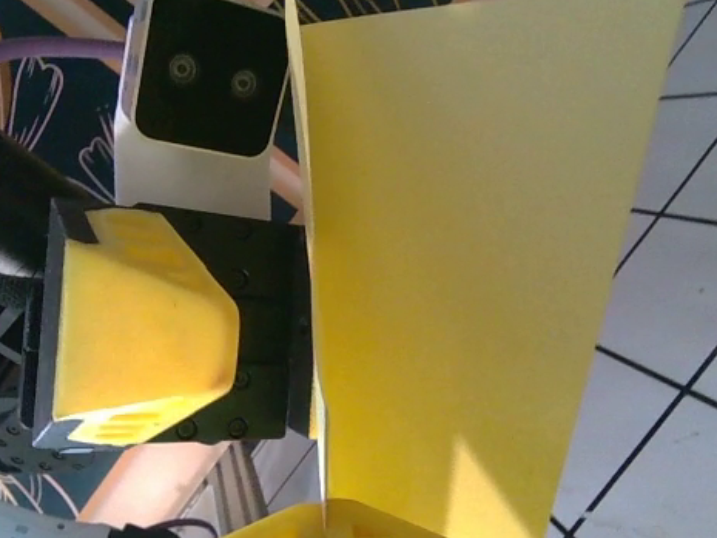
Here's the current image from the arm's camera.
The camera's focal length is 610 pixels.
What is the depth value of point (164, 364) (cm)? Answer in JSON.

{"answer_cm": 10.3}

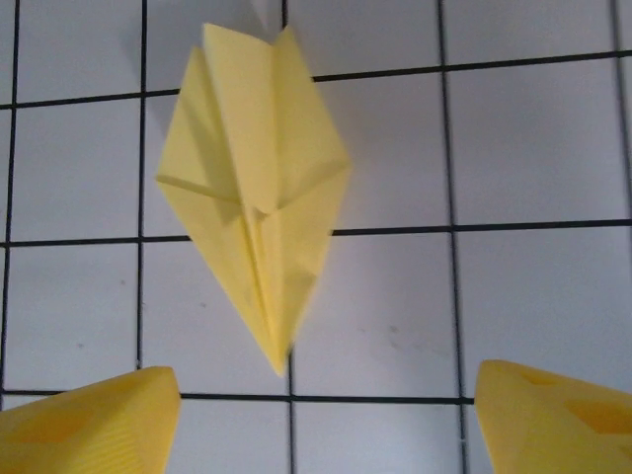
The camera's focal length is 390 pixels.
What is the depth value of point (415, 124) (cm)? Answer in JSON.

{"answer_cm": 24.0}

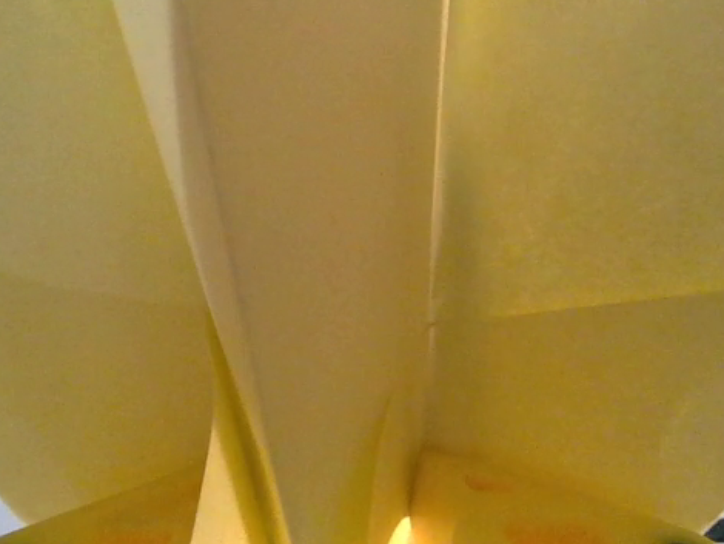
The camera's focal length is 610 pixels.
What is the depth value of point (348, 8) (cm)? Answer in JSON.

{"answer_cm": 7.7}

